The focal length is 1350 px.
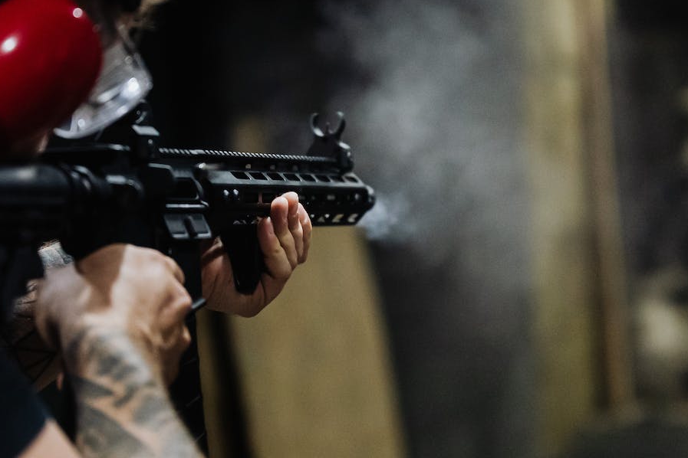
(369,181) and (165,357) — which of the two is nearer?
(165,357)

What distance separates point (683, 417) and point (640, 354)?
1.38 ft

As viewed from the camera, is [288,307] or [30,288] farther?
[288,307]

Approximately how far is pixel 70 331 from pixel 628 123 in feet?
21.5

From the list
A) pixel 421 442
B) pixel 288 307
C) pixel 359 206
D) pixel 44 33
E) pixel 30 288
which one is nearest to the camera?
pixel 44 33

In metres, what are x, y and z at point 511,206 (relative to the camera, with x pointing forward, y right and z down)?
(5.89, 0.73, -0.10)

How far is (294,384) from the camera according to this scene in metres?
3.95

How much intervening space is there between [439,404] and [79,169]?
164 inches

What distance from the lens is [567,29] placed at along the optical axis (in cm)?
678

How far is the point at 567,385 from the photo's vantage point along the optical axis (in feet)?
21.5

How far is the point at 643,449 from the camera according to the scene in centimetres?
619

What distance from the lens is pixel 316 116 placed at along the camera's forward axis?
70.1 inches

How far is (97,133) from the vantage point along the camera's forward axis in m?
1.30

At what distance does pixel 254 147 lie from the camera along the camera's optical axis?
4.37 metres

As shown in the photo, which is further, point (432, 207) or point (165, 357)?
point (432, 207)

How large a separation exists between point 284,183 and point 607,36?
5.80 m

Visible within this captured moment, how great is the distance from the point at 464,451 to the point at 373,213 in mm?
1872

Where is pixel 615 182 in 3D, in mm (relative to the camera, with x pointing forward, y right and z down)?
(7164, 1445, -248)

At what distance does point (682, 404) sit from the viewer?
7.17 m

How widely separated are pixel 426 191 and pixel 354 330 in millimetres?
1108

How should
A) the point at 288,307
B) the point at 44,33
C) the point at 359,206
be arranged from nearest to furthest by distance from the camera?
the point at 44,33 < the point at 359,206 < the point at 288,307

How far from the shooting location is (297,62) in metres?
4.63

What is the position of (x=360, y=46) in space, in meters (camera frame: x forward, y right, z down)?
(4.81, 0.06, -0.66)
